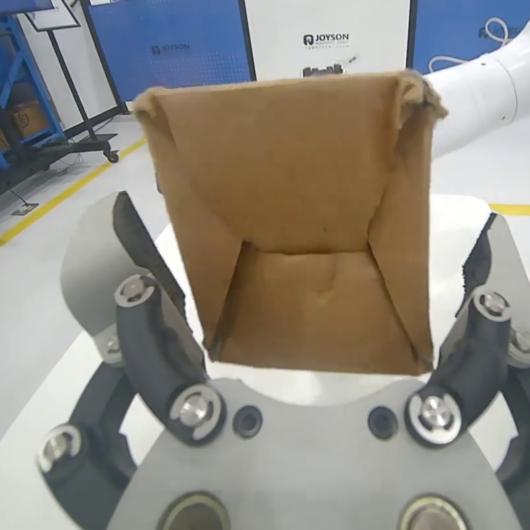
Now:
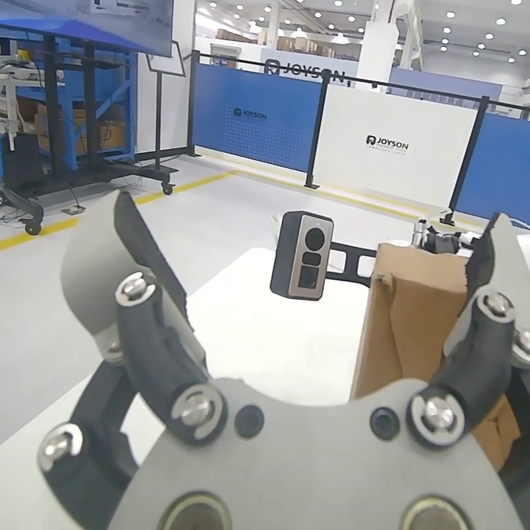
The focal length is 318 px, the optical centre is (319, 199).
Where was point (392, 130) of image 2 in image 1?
[327, 21]
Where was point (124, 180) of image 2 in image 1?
[63, 162]
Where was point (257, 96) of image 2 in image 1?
[173, 25]
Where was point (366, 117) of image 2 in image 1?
[298, 15]
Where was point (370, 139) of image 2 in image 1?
[307, 39]
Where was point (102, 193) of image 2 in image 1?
[46, 183]
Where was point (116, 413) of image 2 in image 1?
on the gripper
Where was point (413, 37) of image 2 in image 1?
out of view
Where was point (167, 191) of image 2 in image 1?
[113, 159]
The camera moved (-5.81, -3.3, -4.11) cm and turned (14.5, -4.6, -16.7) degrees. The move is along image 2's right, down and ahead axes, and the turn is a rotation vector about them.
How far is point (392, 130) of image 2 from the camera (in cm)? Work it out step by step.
Match in image 1: (327, 21)
Lens distortion: small
Without the rotation = (327, 21) rotated by (-14.5, 4.6, 16.7) degrees = (386, 125)
Shift in x = 386 - 392 = -6 px, too small to triangulate
Depth by eye ≈ 285.3 cm
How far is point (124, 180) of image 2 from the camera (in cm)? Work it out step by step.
Match in image 1: (63, 162)
Lens distortion: too large to triangulate
Depth by eye ≈ 257.4 cm
